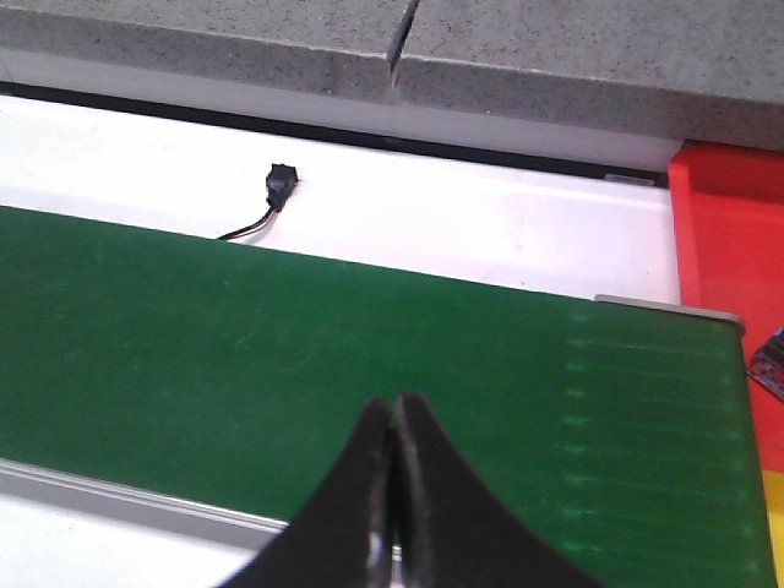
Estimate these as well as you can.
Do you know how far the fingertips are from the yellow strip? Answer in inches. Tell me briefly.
roughly 11.6 inches
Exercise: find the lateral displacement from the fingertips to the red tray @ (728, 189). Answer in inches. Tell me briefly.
Estimate: 10.1 inches to the right.
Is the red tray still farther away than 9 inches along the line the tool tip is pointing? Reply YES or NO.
YES.
